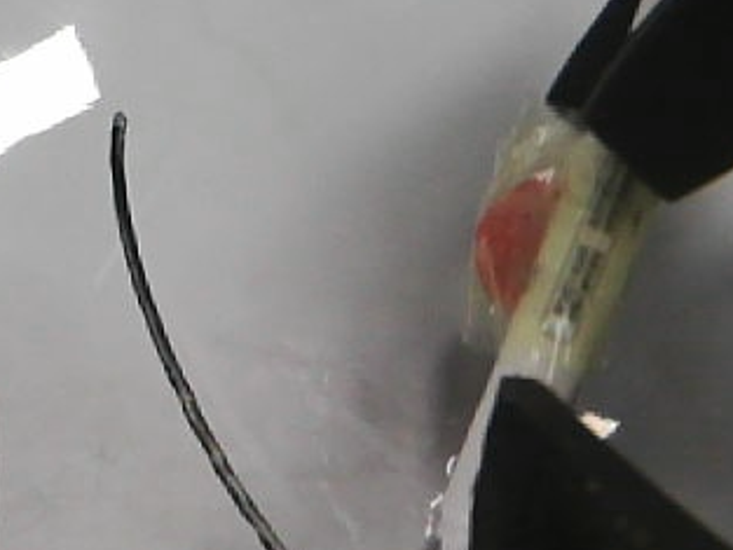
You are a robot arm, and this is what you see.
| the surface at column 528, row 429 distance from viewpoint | 10 centimetres |
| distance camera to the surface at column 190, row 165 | 25 centimetres |
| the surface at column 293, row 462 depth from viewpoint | 23 centimetres |
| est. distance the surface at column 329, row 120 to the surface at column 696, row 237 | 10 centimetres |
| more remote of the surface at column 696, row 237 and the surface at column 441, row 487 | The surface at column 696, row 237 |
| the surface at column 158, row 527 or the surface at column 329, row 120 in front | The surface at column 158, row 527 |
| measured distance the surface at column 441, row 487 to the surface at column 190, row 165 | 8 centimetres |
